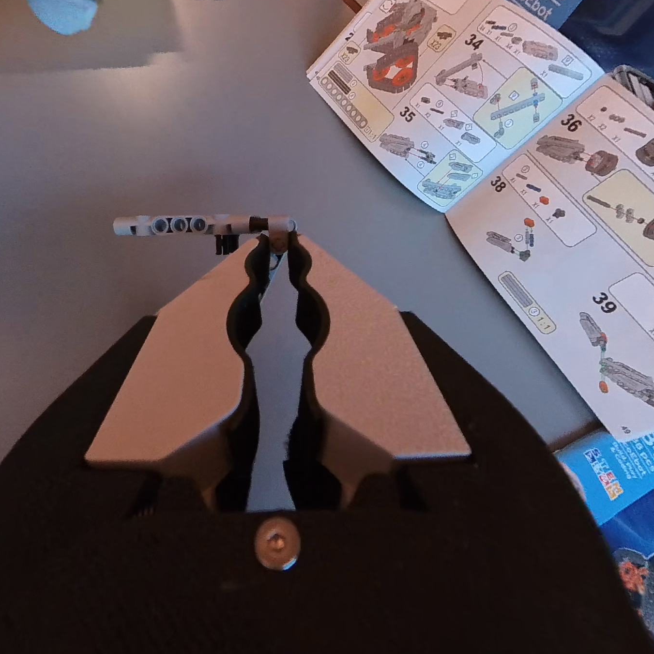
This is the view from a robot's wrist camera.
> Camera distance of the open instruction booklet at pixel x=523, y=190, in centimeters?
26.8cm
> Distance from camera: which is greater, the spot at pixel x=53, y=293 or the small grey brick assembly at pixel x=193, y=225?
the spot at pixel x=53, y=293
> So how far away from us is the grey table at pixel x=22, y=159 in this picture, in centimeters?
19.6cm
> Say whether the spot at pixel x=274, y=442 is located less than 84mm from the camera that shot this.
no
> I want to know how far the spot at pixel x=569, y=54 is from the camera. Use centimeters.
22.8cm
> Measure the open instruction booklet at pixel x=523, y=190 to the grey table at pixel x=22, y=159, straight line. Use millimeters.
316mm
